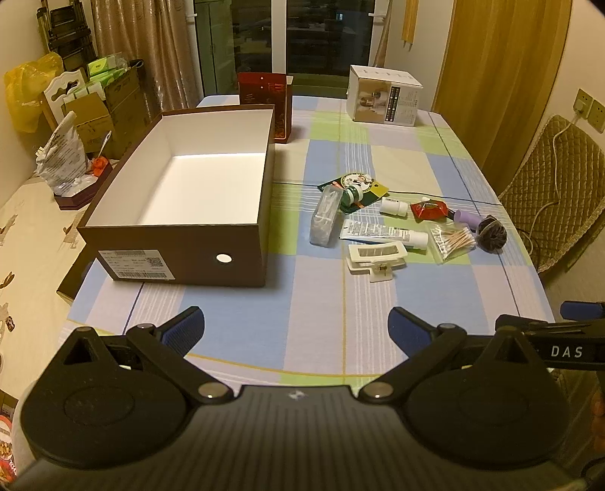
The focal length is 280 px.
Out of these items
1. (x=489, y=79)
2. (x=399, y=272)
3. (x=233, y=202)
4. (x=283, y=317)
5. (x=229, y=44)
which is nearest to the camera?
(x=283, y=317)

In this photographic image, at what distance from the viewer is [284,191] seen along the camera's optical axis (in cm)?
50.8

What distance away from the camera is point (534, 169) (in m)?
0.726

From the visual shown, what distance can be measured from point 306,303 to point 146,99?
1.513 m

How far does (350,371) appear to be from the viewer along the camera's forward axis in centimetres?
30.3

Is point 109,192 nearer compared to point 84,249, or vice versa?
point 109,192

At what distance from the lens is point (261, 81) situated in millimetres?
501

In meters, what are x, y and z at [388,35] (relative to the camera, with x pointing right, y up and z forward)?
(0.474, 1.063, 1.139)

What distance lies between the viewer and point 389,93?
2.051 feet

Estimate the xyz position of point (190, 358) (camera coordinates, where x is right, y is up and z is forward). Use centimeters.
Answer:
(-13.1, -14.7, 30.6)

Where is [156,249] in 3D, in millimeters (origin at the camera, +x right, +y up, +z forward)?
(-167, -13, 303)

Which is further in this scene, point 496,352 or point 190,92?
point 190,92

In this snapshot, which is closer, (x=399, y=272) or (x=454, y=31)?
(x=399, y=272)

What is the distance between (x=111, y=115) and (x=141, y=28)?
0.588 m

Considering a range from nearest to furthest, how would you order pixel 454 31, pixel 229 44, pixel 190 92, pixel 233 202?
pixel 233 202
pixel 454 31
pixel 190 92
pixel 229 44

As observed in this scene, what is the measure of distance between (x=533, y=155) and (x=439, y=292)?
829 mm

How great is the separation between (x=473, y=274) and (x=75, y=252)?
107.0 cm

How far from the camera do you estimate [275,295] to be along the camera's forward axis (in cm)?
37.0

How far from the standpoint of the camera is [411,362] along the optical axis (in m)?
0.069

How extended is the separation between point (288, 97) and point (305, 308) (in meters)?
0.426

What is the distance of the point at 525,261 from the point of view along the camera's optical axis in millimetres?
404

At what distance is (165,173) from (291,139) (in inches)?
11.55

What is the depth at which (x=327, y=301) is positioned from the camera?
36.5cm
